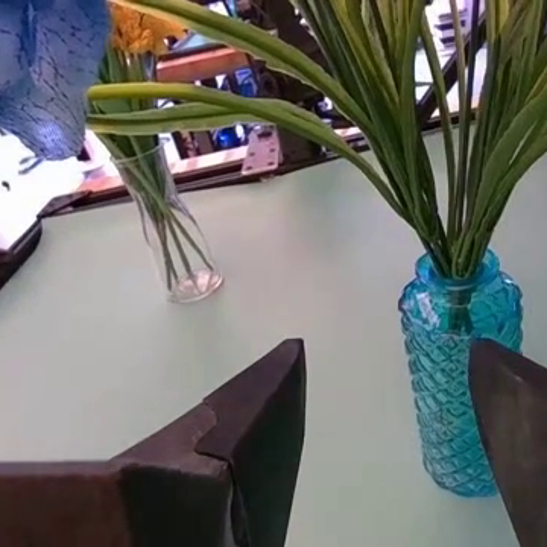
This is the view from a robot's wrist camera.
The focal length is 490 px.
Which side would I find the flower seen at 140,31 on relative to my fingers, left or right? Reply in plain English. The flower seen at 140,31 lies to the gripper's left.
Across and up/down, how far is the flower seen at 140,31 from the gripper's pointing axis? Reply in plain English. The sideways and vertical offset from the gripper's axis to the flower seen at 140,31 is 14.7 centimeters left and 10.0 centimeters up.
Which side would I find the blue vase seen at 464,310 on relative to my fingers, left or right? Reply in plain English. The blue vase seen at 464,310 lies to the gripper's right.
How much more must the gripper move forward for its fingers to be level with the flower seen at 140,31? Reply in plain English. The forward distance from the fingertips along the tool axis to the flower seen at 140,31 is 26.8 centimeters.
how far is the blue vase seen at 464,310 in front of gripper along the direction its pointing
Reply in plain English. For the fingertips to be even with the blue vase seen at 464,310, the arm must advance 7.5 centimeters.
